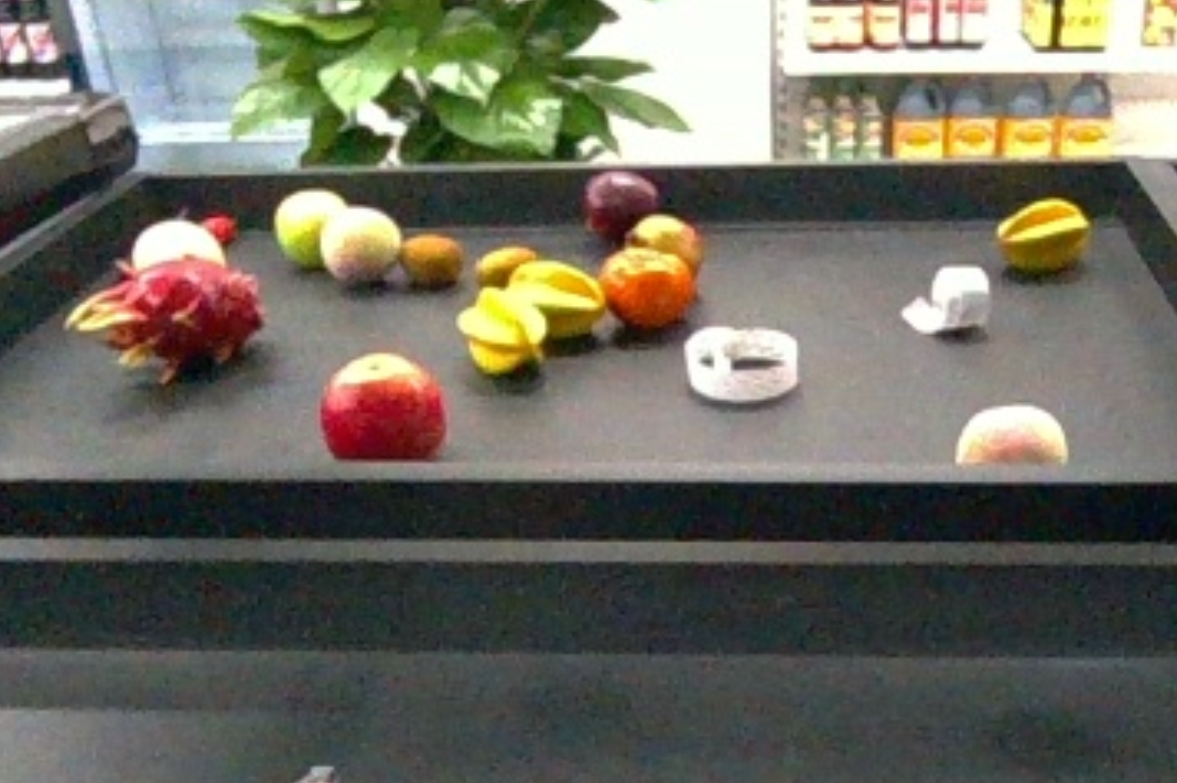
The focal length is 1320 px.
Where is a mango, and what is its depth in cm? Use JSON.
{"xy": [1013, 437], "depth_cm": 95.0}
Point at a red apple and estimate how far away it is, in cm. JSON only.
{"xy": [385, 401], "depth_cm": 100.2}
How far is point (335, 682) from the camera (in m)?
0.803
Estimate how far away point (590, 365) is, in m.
1.187
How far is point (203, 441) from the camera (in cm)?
107.6
